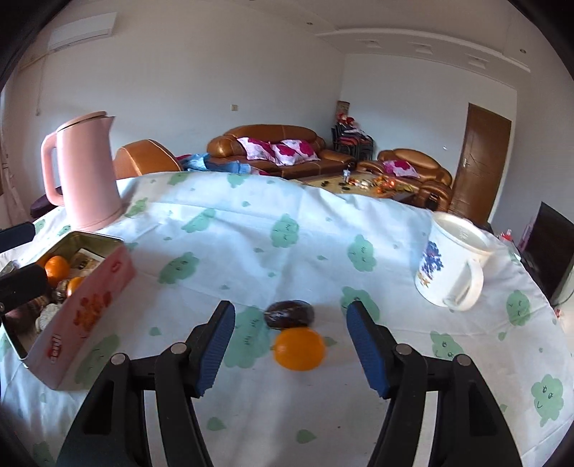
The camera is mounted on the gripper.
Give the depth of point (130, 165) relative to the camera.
41.4 inches.

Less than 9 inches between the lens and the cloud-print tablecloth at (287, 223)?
No.

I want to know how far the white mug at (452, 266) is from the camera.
7.8 inches.

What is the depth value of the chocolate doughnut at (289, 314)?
6.8 inches.

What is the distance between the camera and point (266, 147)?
93.4 inches.

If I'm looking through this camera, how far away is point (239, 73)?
86.8 inches.

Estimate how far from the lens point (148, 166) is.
41.6 inches.

